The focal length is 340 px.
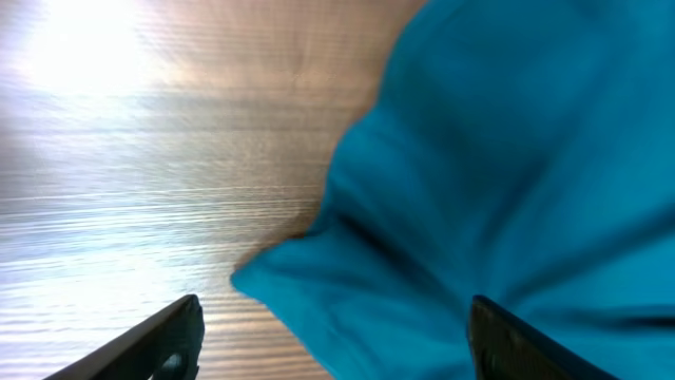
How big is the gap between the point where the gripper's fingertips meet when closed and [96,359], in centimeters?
5.5

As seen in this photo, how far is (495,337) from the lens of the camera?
0.080m

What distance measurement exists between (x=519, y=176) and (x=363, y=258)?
0.118 metres

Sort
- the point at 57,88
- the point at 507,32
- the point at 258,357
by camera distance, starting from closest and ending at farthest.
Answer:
the point at 57,88 → the point at 507,32 → the point at 258,357

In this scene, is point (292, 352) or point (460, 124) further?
point (292, 352)

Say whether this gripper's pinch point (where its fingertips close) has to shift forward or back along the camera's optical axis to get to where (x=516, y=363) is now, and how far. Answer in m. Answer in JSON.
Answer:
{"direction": "back", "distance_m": 0.024}

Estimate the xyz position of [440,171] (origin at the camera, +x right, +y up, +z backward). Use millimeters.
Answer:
(64, 12, -215)

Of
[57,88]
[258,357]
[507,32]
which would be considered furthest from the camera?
[258,357]

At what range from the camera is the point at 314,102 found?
0.186 m

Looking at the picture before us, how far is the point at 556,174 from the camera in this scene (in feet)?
0.770

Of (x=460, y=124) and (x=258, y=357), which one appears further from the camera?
(x=258, y=357)

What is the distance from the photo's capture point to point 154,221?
188 mm

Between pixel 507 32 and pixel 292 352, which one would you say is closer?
pixel 507 32

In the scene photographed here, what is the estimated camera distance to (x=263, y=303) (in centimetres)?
22.0

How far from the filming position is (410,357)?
25.7 cm

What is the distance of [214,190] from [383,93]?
0.356 feet

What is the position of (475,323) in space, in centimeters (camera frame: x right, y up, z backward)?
(3.7, -3.6, -9.2)

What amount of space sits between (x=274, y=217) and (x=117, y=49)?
0.114m

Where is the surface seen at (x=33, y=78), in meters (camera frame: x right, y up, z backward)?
(-0.140, 0.051, -0.156)

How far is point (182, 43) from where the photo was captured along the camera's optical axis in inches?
6.44

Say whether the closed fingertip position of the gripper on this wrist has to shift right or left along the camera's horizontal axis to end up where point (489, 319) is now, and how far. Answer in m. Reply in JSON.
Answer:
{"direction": "right", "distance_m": 0.038}

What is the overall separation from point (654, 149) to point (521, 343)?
0.266m

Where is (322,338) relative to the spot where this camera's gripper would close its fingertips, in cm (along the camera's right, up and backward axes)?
(-1.1, -6.9, -14.2)

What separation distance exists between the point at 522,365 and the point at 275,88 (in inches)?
6.23

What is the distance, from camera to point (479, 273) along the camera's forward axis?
0.816 feet

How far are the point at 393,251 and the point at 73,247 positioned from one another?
18.6 cm

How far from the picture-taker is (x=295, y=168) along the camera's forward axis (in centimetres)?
19.5
